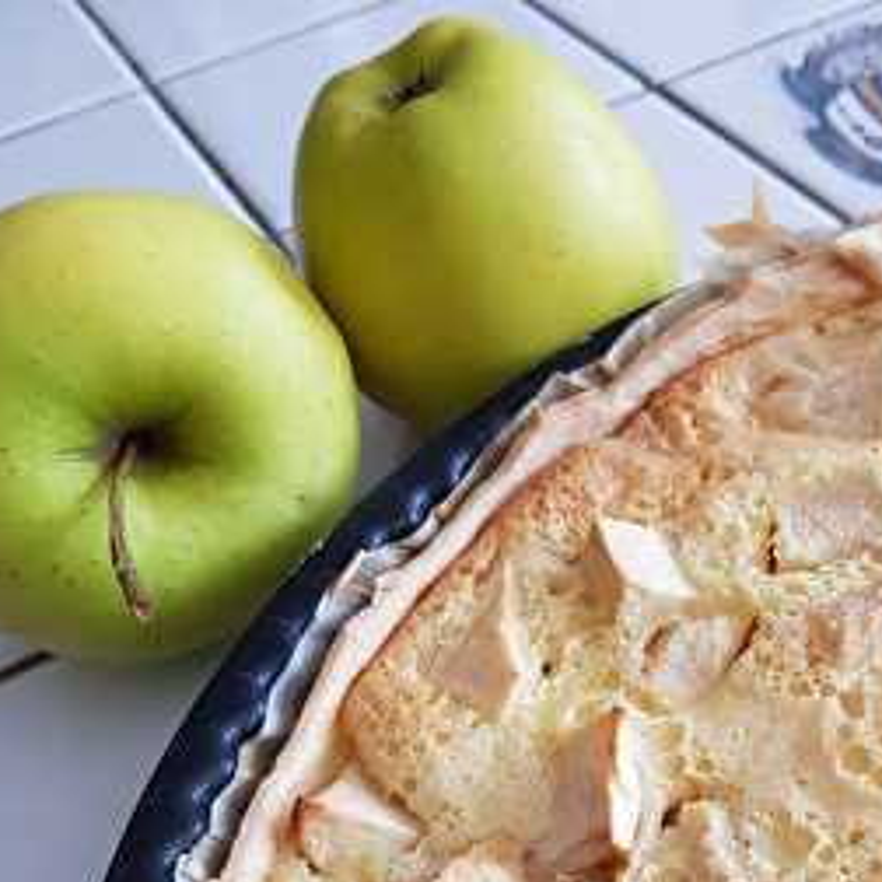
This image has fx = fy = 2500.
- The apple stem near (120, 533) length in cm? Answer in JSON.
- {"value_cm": 3.0}
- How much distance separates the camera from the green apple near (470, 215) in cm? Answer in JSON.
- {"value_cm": 44.9}
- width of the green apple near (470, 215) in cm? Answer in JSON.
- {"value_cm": 6.8}
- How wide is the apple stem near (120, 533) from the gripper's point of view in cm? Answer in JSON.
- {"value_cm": 0.3}
